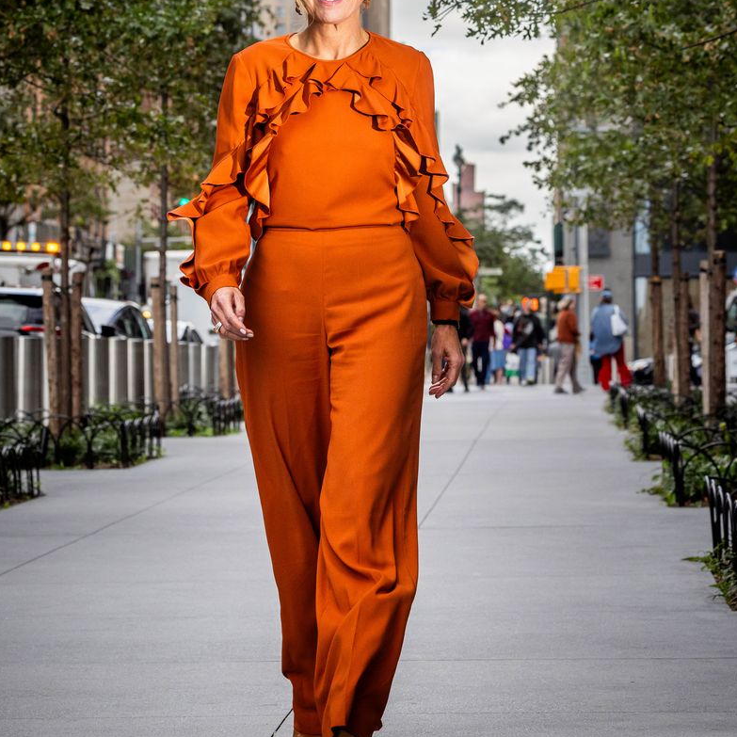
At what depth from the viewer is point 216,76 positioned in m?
25.8

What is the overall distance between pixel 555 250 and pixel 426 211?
72.6m

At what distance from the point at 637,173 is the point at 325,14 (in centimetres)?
1908

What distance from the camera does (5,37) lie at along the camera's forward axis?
14.6 metres

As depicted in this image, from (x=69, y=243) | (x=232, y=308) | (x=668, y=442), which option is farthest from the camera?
(x=69, y=243)

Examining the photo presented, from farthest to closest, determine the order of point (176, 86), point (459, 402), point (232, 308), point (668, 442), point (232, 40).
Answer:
point (459, 402) → point (232, 40) → point (176, 86) → point (668, 442) → point (232, 308)

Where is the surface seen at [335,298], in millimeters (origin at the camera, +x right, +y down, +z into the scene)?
(-83, -175, 4748)

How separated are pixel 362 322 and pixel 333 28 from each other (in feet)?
2.62

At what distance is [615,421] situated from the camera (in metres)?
23.9

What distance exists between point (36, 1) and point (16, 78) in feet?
2.35

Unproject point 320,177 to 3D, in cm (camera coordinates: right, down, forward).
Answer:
(-12, -49, 481)

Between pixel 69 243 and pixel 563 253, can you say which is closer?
pixel 69 243

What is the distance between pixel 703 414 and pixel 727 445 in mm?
3716

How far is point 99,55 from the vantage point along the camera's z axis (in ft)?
49.8

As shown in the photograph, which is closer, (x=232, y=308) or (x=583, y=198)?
(x=232, y=308)

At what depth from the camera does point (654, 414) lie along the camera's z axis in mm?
17919

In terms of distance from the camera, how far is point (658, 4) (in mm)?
12134

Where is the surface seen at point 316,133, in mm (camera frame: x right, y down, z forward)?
(-133, -606, 4859)

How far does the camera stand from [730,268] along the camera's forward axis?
70.1m

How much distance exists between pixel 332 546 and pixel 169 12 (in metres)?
11.9

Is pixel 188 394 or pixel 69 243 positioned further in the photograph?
pixel 188 394

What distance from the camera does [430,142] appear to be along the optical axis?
4.95m

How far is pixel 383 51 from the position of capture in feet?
16.3
